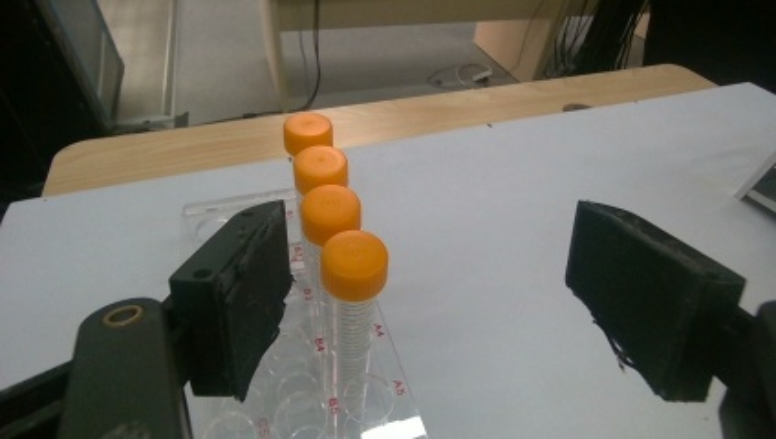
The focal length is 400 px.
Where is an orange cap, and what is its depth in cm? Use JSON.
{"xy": [354, 255], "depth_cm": 12.0}
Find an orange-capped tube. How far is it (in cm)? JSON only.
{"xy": [321, 160], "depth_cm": 15.1}
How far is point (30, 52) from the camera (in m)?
1.007
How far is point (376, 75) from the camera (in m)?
1.899
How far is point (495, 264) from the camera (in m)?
0.277
